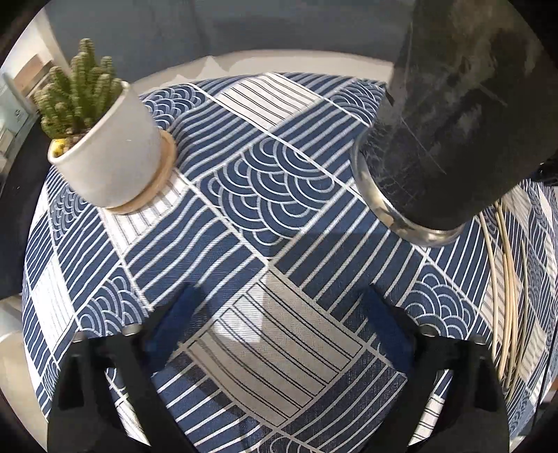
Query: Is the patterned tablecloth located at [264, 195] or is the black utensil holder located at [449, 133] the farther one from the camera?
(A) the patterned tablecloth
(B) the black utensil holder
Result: (A) the patterned tablecloth
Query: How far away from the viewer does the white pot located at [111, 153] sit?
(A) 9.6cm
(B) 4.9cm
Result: (A) 9.6cm
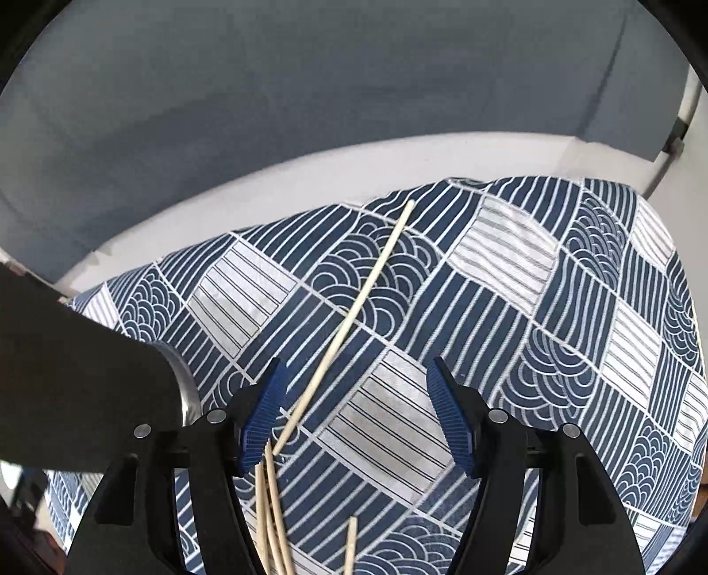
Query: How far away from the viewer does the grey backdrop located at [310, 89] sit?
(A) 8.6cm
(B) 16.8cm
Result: (B) 16.8cm
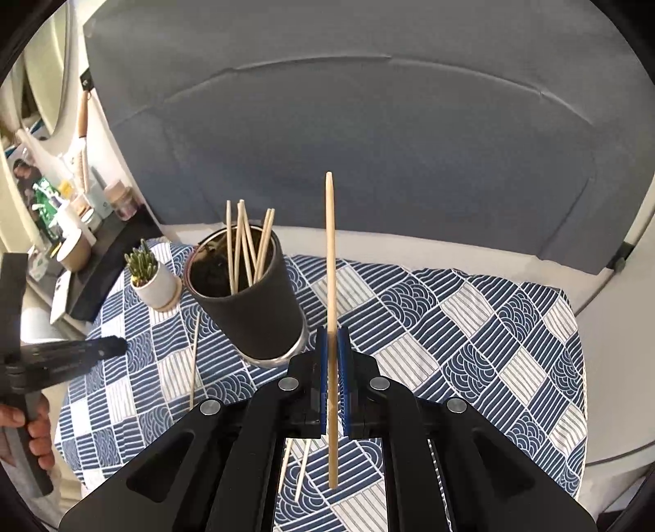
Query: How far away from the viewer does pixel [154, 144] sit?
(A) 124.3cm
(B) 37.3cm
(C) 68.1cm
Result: (B) 37.3cm
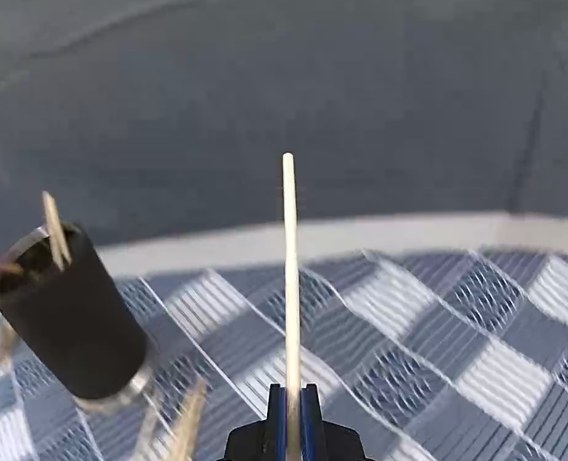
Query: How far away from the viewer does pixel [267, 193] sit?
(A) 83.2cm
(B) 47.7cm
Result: (B) 47.7cm
